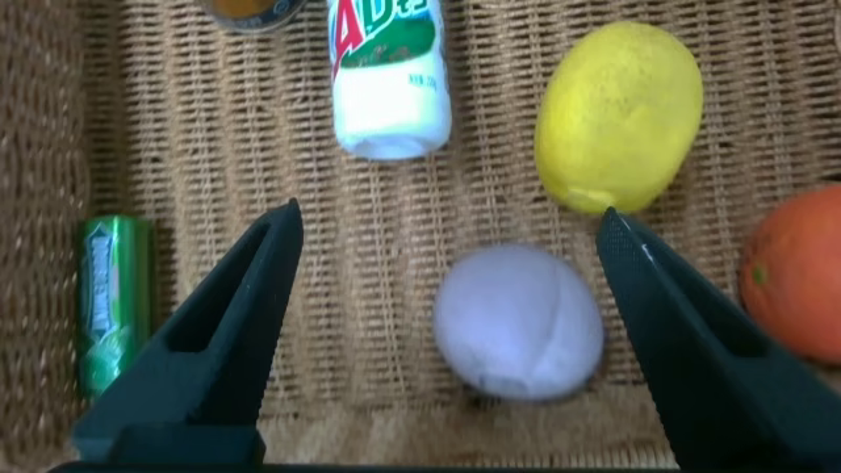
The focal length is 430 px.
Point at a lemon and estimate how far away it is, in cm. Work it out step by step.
Location: (619, 114)
Edge pixels: (577, 210), (658, 28)
Size in the image = sqrt((658 - 577)^2 + (210 - 28)^2) = 199 px
True size: about 7.6 cm
Depth = focal length * true size / size in the image = 430 * 7.6 / 199 = 16.4 cm
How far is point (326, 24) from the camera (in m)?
0.216
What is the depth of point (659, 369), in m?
0.095
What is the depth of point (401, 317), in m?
0.208
